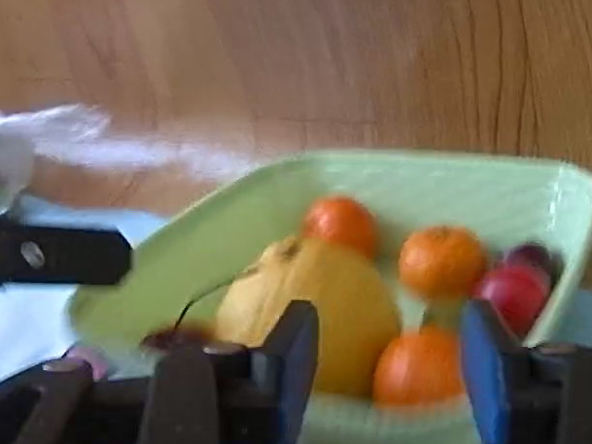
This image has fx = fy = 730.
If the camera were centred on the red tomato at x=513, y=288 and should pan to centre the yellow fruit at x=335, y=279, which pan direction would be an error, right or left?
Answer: Right.
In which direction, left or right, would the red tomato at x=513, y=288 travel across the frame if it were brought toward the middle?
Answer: Left.
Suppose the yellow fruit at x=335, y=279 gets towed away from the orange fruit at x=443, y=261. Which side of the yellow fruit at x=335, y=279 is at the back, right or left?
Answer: Right.
